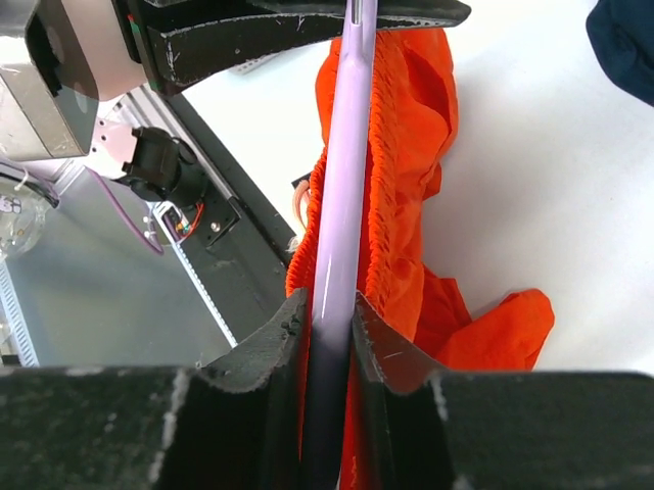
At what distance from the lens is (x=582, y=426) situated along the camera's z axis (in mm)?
32

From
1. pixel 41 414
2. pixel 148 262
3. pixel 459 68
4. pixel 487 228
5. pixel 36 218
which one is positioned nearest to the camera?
pixel 41 414

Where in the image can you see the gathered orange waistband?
[409, 134]

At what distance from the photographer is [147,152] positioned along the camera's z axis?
51.0 centimetres

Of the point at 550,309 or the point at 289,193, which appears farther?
the point at 289,193

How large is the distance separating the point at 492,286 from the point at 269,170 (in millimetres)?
351

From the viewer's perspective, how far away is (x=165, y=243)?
2.109ft

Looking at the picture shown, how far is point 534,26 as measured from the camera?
1.612ft

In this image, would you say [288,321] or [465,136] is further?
[465,136]

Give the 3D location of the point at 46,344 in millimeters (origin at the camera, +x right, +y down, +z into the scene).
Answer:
(-506, 172, 701)

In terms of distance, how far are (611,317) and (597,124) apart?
213 mm

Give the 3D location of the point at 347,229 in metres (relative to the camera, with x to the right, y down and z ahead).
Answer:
(0.005, -0.005, 0.117)

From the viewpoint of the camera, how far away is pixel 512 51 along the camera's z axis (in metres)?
0.495

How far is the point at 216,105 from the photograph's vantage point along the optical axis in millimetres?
673

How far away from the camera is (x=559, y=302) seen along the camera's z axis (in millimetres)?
413

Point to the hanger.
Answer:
(342, 184)

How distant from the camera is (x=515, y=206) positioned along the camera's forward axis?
452 mm

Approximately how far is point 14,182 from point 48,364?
0.345 m

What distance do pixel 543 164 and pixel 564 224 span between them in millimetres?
73
